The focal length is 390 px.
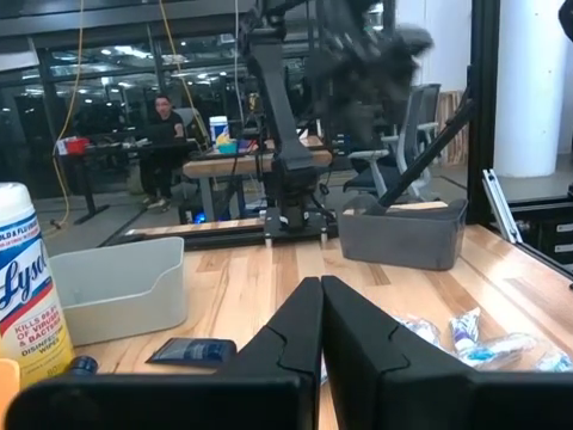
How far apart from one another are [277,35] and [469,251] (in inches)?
20.53

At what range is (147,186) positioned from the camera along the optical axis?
14.147 feet

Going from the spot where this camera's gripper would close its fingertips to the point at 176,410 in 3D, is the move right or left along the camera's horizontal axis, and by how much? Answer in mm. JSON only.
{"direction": "left", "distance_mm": 21}

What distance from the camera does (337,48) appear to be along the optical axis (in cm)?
48.5

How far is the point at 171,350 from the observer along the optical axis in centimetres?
42.5

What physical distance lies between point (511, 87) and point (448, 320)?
13.350 ft

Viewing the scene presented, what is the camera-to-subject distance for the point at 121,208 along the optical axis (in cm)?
459.8

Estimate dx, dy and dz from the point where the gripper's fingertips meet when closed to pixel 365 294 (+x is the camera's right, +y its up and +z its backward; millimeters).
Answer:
(99, -89, -421)

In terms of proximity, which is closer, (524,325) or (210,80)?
(524,325)

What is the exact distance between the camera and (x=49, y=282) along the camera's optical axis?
38.2cm

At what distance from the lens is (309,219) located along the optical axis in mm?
779

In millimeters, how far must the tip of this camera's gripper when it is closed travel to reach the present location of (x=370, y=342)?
43

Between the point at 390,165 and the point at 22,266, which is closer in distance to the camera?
the point at 22,266

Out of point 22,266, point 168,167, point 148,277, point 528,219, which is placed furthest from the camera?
point 168,167

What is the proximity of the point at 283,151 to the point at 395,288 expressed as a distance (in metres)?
0.321

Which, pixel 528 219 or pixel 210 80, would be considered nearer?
pixel 528 219

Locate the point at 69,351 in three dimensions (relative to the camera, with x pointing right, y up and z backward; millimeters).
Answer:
(-231, -146, -408)

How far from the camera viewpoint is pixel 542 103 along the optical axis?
369.7cm

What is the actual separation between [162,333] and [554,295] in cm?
49.4

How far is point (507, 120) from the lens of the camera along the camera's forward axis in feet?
12.492

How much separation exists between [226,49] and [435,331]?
4575 millimetres

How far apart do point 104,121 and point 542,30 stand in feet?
15.088

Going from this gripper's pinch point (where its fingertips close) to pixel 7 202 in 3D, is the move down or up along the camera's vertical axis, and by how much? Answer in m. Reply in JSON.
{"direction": "up", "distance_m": 0.031}

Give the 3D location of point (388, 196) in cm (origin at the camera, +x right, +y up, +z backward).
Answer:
(19.6, 3.5, -74.3)

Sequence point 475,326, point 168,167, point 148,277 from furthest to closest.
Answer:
point 168,167 → point 148,277 → point 475,326

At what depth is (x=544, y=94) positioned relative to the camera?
3679 millimetres

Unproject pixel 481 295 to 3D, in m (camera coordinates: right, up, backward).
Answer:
(0.254, -0.105, -0.498)
